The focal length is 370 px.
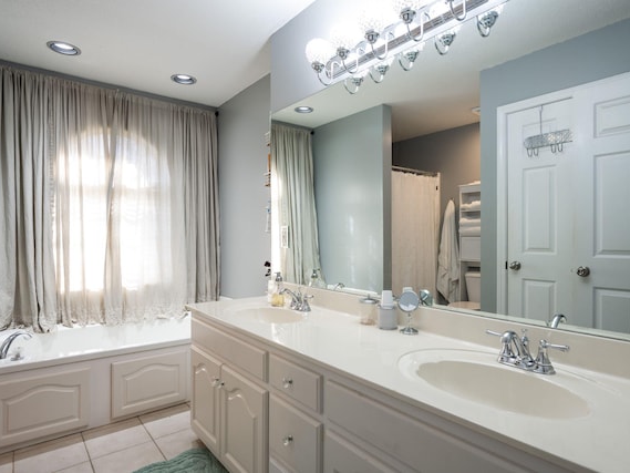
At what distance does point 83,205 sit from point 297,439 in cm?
255

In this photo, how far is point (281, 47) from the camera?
228cm

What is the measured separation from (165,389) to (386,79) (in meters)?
2.45

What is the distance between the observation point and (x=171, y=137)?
3334 mm

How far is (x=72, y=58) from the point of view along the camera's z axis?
2595 mm

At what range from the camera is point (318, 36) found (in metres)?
2.03

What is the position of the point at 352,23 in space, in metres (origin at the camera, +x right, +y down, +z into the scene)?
(0.18, -1.03, 1.81)

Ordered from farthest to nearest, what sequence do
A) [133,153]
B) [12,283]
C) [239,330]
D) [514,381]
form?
[133,153] → [12,283] → [239,330] → [514,381]

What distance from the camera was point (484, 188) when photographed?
4.49 feet

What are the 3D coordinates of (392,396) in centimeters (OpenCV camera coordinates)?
(20, 41, 96)

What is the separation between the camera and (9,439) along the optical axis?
212 cm

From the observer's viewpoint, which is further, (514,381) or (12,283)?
(12,283)

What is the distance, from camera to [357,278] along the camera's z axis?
1931 millimetres

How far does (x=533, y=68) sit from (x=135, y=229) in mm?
2978

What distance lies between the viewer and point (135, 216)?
3.15 metres

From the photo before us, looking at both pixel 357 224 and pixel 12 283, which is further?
pixel 12 283

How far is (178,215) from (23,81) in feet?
4.72

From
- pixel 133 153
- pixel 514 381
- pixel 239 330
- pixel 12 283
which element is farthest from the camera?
pixel 133 153

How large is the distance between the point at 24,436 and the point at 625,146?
313 centimetres

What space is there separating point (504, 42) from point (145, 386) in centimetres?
279

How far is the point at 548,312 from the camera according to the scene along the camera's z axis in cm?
121

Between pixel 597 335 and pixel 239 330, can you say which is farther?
pixel 239 330

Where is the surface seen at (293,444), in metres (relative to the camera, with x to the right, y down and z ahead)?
(-0.07, 0.74, 1.33)
